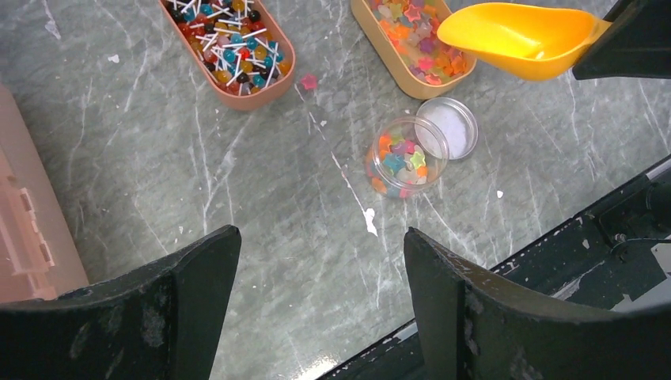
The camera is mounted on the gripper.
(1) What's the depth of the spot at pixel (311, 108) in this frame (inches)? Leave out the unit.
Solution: 16.8
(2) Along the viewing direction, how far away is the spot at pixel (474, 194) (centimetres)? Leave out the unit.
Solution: 43.4
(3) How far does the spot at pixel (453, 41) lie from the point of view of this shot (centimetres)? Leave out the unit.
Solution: 30.0
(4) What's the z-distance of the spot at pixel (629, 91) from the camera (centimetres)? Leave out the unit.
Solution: 50.7
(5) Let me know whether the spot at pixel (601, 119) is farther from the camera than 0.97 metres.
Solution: Nope.
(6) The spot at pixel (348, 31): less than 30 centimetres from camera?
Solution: Nope.
